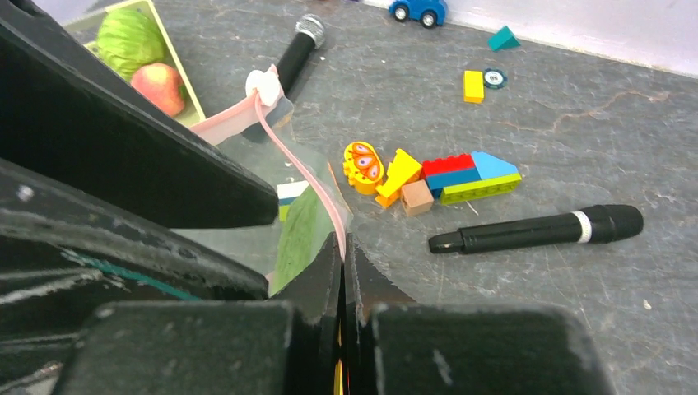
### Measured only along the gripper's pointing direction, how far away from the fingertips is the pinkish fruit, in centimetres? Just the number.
33.9

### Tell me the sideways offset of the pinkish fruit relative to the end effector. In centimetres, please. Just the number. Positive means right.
-25.5

